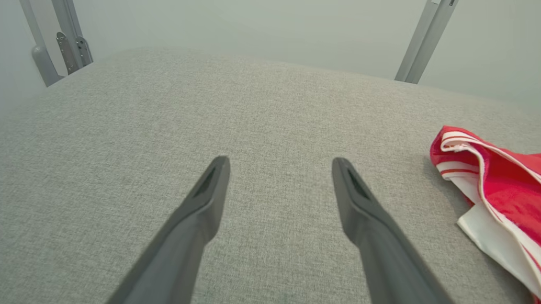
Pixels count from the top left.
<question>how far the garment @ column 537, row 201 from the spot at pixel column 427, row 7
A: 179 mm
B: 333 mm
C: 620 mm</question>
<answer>C</answer>
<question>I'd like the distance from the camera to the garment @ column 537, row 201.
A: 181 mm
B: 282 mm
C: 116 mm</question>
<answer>A</answer>
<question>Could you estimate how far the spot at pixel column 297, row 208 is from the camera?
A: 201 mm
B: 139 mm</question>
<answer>A</answer>
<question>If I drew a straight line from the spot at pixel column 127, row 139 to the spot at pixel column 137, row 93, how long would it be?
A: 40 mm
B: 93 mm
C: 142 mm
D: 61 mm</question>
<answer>B</answer>
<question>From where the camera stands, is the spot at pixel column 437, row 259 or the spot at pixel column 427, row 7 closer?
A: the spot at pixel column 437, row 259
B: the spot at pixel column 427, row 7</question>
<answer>A</answer>
